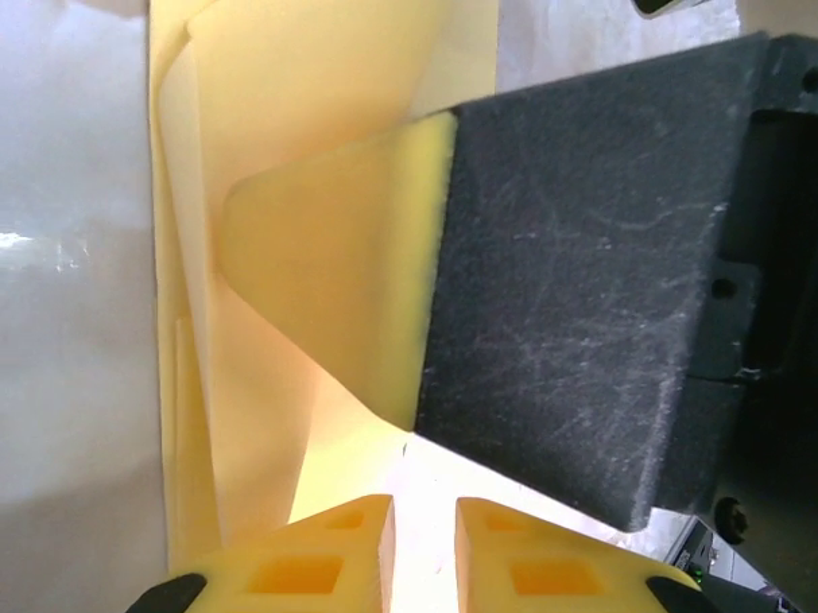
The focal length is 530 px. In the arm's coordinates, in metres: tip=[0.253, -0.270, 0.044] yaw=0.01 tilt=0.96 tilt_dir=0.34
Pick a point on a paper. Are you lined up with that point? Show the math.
Paper: pixel (297, 81)
Spot straight below the gripper: (311, 473)
Gap right in the image ≈ 0.000 m
Gap up in the image ≈ 0.078 m
Image right, in the arm's axes = (cos(yaw), sin(yaw)) = (cos(0.01), sin(0.01)) = (1.000, 0.010)
Image up, in the arm's axes = (-sin(yaw), cos(yaw)) = (-0.010, 1.000)
Move = gap right × image right + gap up × image up = 0.000 × (1.000, 0.010) + 0.078 × (-0.010, 1.000) = (-0.001, 0.078) m
Goal = tip + move = (0.253, -0.270) + (-0.001, 0.078) = (0.252, -0.192) m
Distance to move = √((-0.001)² + 0.078²) = 0.078 m
Lined up (within 0.02 m)? 0.078 ≥ 0.02, so no
